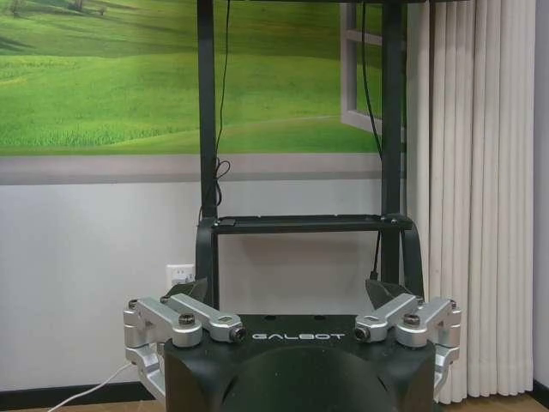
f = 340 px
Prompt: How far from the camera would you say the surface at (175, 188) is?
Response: Roughly 41.0 in.

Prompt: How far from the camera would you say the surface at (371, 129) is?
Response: Roughly 43.1 in.

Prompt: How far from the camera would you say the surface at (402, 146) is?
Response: Roughly 43.4 in.

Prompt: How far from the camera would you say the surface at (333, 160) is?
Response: Roughly 42.8 in.

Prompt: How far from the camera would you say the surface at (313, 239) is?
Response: Roughly 43.3 in.

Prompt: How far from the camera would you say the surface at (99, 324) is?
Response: Roughly 41.2 in.

